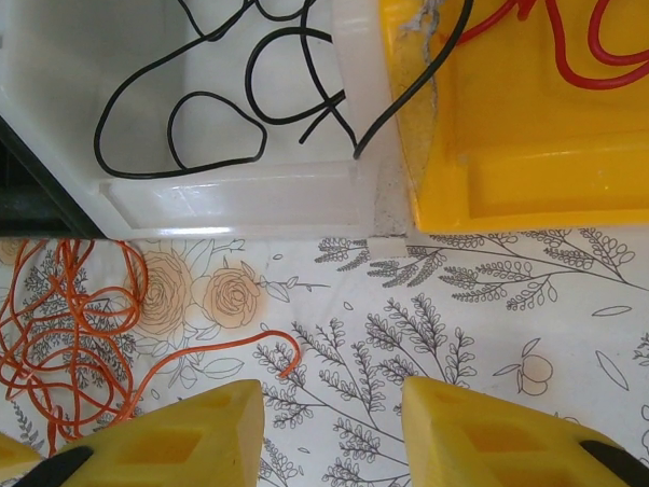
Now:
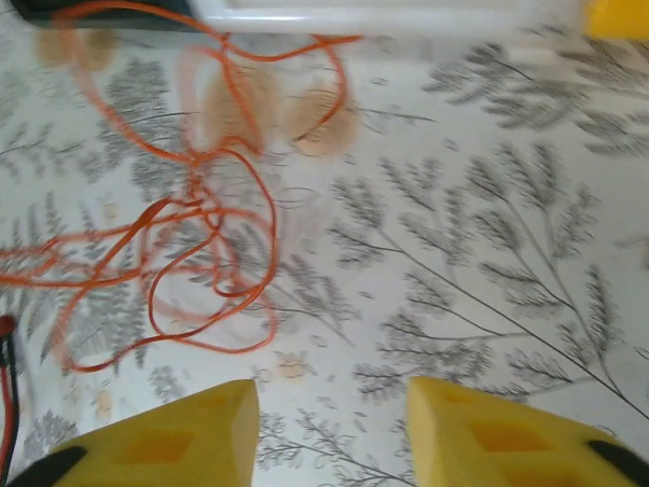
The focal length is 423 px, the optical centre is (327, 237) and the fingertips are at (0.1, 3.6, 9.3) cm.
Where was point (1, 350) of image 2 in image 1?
out of view
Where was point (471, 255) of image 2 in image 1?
[384, 400]
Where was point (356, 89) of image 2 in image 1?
[258, 266]
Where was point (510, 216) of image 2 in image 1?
[408, 361]
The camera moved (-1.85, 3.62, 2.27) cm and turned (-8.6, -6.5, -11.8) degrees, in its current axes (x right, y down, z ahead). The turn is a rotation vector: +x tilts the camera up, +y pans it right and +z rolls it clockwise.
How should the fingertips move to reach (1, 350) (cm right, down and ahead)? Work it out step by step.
Same point in image 1: out of view, so can't triangulate
Estimated depth: about 24.9 cm
Right of the camera: about -19.5 cm
Down from the camera: about 6.8 cm
From the fingertips = (right, down, depth) - fingertips = (-19.5, 6.8, 24.9) - (0.1, 3.6, 9.3) = (-19.6, 3.2, 15.6) cm
Between the fingers? no
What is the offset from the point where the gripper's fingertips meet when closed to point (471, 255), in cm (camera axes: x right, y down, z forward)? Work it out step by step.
Same point in image 1: (384, 400)
Lens distortion: small
Corrected for the turn = (384, 400) rotated by (8.6, 6.5, 11.8) degrees = (402, 346)
Disparity in y = 346 - 255 = 91 px
Pixels from centre = 346 - 237 = 109 px
Depth = (focal length * move down - pixels from centre * move ahead) / disparity = (423 * 3.62 - 109 * 2.27) / 91 = (1531.26 - 247.43) / 91 = 1283.83 / 91 = 14.1 cm
Right of the camera = (x - centre x) * depth / focal length = (471 - 327) * 14.1 / 423 = 4.8 cm
Down from the camera = (y - centre y) * depth / focal length = (255 - 237) * 14.1 / 423 = 0.6 cm
From the fingertips = (right, down, depth) - fingertips = (4.8, 0.6, 14.1) - (0.1, 3.6, 9.3) = (4.7, -3.0, 4.8) cm
Between the fingers? no
